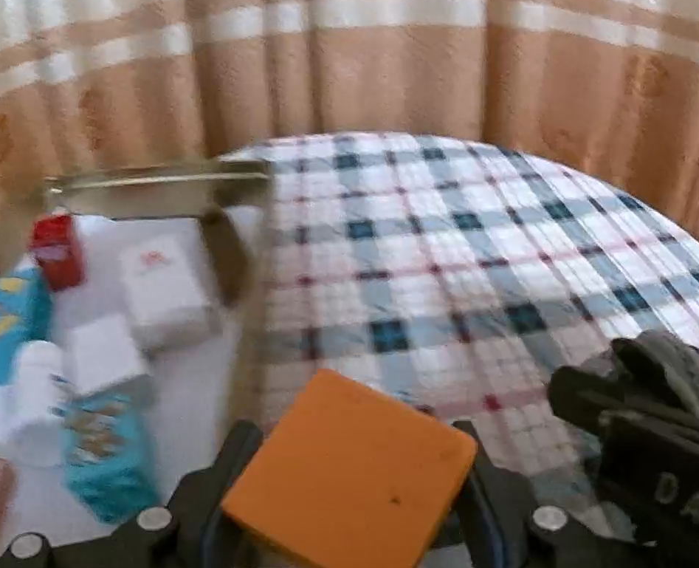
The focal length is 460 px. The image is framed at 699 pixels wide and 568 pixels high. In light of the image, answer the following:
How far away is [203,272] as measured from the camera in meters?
0.27

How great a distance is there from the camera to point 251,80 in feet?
1.50

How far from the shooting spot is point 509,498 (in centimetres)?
8.0

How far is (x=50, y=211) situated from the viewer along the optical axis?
0.30 meters

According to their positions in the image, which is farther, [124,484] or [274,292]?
[274,292]

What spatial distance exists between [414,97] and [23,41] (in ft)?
1.71

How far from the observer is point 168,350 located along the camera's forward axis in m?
0.22

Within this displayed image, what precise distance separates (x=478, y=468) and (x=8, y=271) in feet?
1.05

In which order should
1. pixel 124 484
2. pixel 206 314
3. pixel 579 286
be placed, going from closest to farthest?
pixel 124 484, pixel 206 314, pixel 579 286

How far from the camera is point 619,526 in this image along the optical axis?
14.6cm

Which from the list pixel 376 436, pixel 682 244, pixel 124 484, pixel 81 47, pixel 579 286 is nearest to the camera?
pixel 376 436

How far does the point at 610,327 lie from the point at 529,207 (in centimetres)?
13.9

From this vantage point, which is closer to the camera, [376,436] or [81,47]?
[376,436]

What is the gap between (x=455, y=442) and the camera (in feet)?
0.28

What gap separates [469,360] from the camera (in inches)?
8.97

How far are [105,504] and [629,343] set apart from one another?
189 millimetres

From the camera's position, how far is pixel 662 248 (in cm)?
29.2

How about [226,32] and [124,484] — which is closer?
[124,484]

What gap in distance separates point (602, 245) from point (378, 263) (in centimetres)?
17.2

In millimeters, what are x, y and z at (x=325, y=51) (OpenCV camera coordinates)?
(-25, -246, 431)

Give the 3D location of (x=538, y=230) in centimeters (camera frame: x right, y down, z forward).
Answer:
(14.3, -4.2, 32.0)

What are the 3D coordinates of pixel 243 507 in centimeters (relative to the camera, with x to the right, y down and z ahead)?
(-2.0, 4.0, 7.3)

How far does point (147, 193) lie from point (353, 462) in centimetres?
30.4
